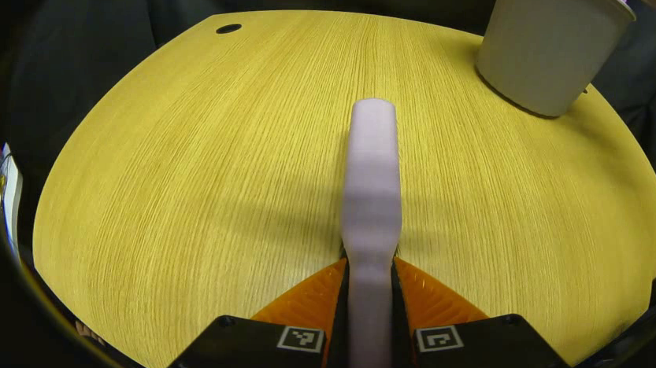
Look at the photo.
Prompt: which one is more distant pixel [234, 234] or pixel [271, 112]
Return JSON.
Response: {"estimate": "pixel [271, 112]"}

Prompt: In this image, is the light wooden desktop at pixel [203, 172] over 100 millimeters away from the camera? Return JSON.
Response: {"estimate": true}

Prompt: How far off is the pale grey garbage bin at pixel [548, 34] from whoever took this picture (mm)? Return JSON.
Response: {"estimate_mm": 142}

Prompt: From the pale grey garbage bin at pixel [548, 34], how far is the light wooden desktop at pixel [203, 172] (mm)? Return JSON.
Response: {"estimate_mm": 394}

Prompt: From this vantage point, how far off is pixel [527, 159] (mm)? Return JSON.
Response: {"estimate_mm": 204}

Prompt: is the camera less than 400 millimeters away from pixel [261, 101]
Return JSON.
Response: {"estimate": true}

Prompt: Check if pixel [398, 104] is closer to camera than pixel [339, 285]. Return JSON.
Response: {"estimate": false}

